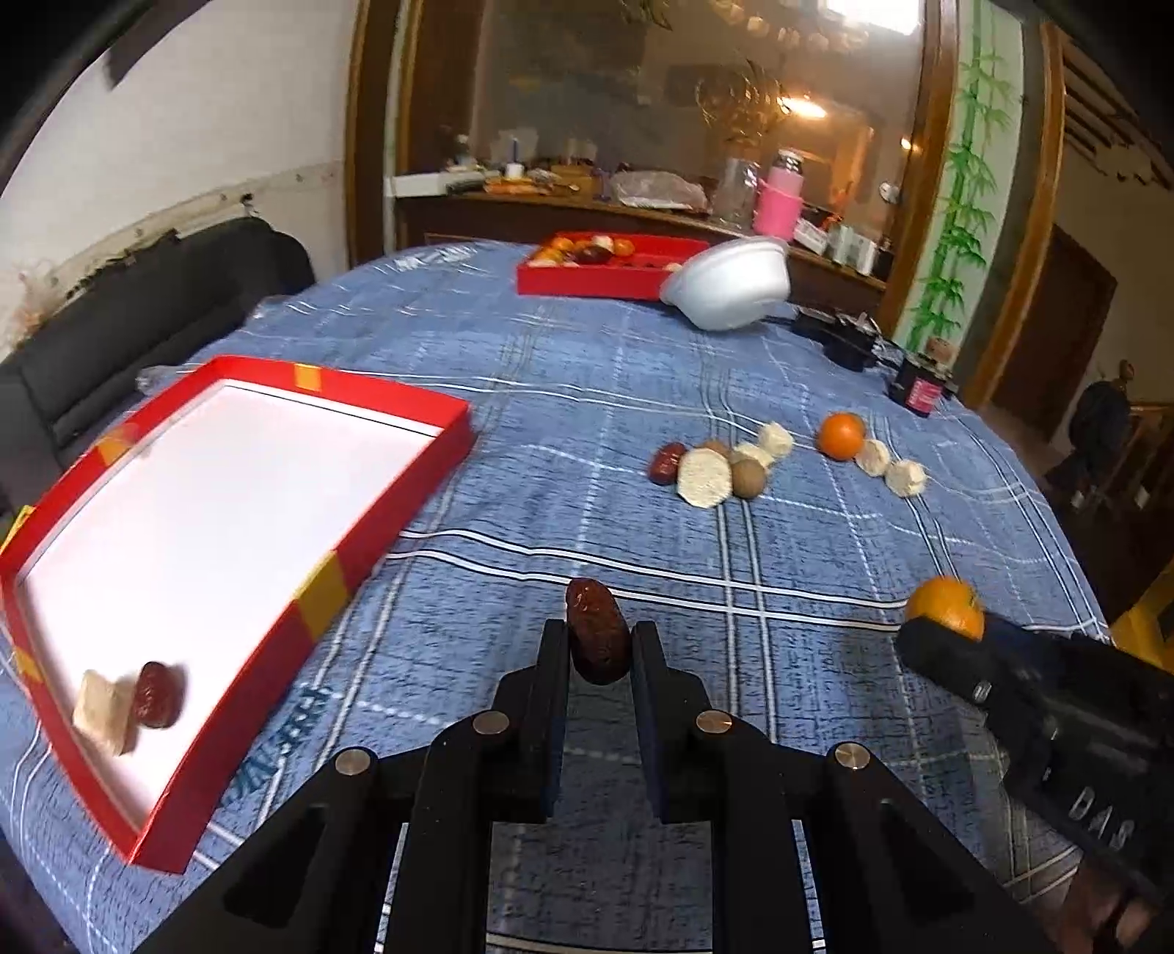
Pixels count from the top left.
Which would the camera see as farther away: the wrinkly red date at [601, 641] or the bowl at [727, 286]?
I'd go with the bowl.

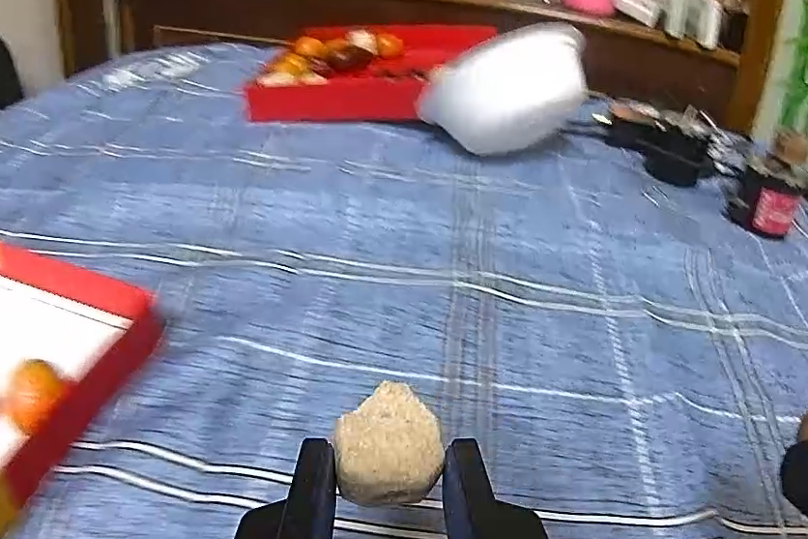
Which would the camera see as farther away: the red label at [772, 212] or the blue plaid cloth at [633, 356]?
I'd go with the red label.

